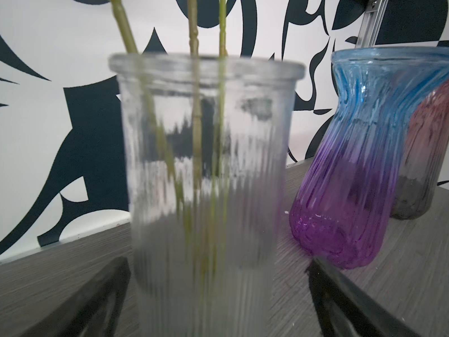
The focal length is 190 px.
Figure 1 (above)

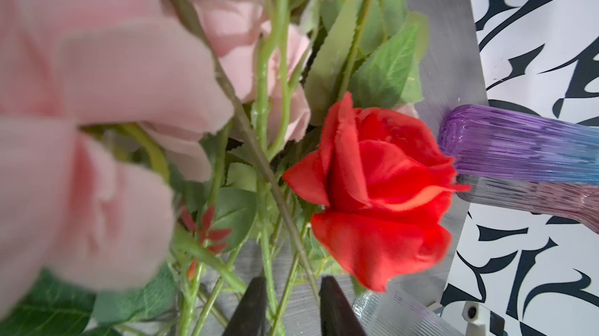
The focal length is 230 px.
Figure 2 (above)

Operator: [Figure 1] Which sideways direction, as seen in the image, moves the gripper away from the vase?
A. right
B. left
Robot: B.
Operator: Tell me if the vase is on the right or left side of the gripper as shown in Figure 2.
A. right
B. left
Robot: A.
